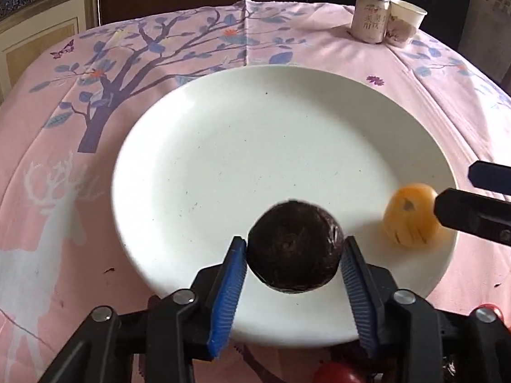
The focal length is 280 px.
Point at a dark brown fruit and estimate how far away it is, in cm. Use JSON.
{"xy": [295, 242], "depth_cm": 10.8}
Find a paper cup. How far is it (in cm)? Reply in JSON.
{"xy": [404, 17], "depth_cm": 42.5}
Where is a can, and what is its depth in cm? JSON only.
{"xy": [371, 6], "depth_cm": 41.4}
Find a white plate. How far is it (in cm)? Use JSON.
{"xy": [240, 142], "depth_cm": 23.9}
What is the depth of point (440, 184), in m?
0.201
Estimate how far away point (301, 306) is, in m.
0.148
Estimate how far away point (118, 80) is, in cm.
30.7
